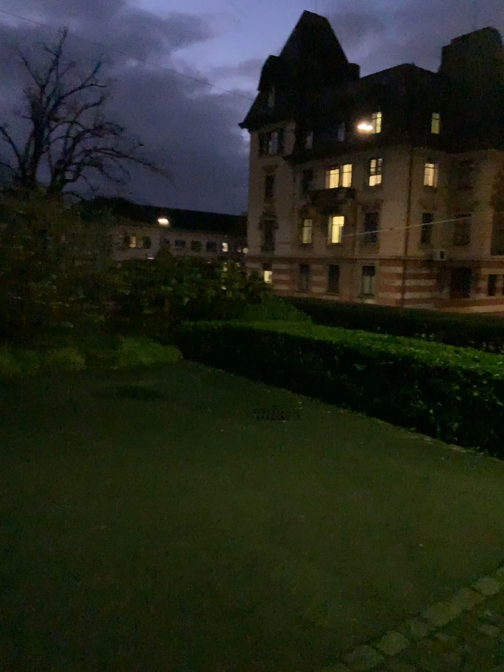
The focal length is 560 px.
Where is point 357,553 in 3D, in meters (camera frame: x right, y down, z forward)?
(0.59, 1.25, 3.11)

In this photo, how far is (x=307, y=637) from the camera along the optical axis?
7.84 feet

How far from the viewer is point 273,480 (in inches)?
164

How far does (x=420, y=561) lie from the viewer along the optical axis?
305cm

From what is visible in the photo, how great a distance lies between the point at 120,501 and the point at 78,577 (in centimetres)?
90

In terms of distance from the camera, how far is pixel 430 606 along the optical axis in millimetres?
2641

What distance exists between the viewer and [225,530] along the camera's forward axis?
10.9 feet

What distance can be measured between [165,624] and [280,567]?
738 mm

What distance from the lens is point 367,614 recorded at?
8.41ft

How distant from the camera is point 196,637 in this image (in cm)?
235

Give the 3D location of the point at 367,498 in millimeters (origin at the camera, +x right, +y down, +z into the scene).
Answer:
(810, 1183, 3893)

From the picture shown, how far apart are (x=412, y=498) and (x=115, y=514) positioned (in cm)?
202

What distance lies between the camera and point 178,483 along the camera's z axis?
403 cm

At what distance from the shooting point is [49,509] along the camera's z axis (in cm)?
349

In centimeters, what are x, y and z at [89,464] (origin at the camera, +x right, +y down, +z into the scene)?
(-124, 104, 430)
